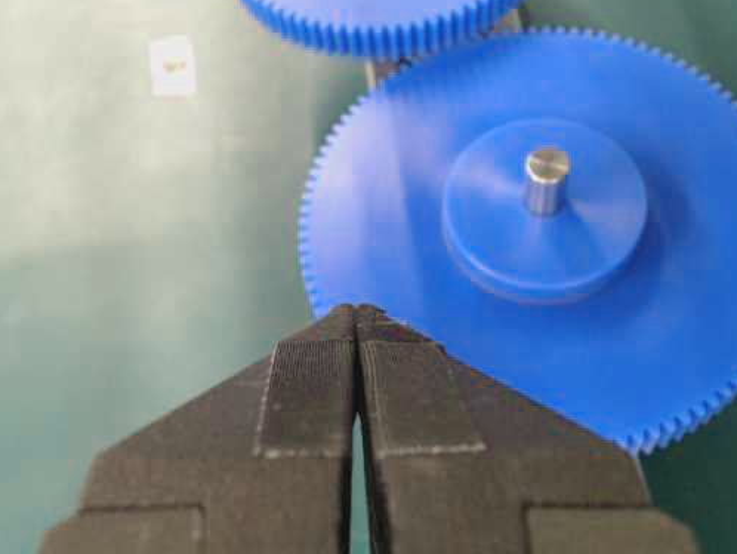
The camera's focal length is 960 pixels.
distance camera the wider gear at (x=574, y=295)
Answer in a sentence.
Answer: The camera depth at the wider gear at (x=574, y=295) is 0.270 m.
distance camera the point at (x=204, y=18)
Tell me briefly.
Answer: The camera depth at the point at (x=204, y=18) is 0.391 m.
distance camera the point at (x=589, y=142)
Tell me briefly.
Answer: The camera depth at the point at (x=589, y=142) is 0.285 m.
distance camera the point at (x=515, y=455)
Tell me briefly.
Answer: The camera depth at the point at (x=515, y=455) is 0.093 m.
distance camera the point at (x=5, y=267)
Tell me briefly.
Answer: The camera depth at the point at (x=5, y=267) is 0.351 m.
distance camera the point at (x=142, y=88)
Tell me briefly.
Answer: The camera depth at the point at (x=142, y=88) is 0.381 m.
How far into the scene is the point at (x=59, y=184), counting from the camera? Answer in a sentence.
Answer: The distance between the camera and the point at (x=59, y=184) comes out to 0.365 m.
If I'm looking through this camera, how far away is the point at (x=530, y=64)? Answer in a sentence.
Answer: Relative to the camera, the point at (x=530, y=64) sits at a depth of 0.311 m.
